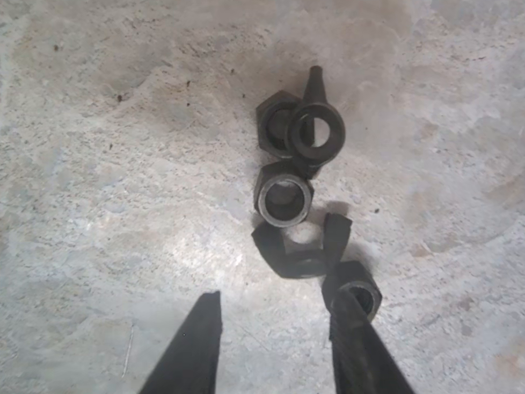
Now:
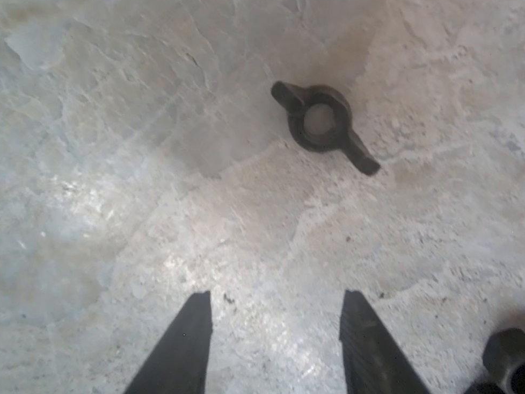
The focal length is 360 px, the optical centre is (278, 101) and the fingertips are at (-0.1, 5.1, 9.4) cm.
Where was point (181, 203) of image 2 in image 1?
out of view
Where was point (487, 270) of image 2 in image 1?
[219, 38]
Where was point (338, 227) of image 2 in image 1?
[39, 38]
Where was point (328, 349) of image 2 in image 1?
[91, 171]
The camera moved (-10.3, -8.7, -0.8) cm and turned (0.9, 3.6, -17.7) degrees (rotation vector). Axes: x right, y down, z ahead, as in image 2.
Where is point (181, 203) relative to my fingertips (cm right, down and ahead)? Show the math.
Same point in image 1: out of view, so can't triangulate
Estimated depth ~ 12.3 cm
Right of the camera ~ -3.3 cm
Down from the camera ~ 3.2 cm
From the fingertips = (right, down, depth) - fingertips = (-3.3, 3.2, 12.3) - (-0.1, 5.1, 9.4) = (-3.2, -1.9, 2.9) cm
Between the fingers? no
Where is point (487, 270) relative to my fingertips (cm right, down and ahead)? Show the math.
Same point in image 1: (219, 38)
Lens distortion: small
With the camera's turn undone = (219, 38) rotated by (-0.9, -3.6, 17.7) degrees = (217, 25)
Parallax in x = 217 - 487 = -270 px
Pixels from centre = 217 - 278 = -61 px
Depth = (focal length * move right - pixels from centre * move ahead) / parallax = (360 * (-10.3) - (-61) * (-0.8)) / (-270) = (-3708 - 48.8) / (-270) = -3756.8 / (-270) = 13.9 cm
Right of the camera ~ 8.1 cm
Down from the camera ~ 6.1 cm
From the fingertips = (right, down, depth) - fingertips = (8.1, 6.1, 13.9) - (-0.1, 5.1, 9.4) = (8.2, 1.0, 4.5) cm
Between the fingers? no
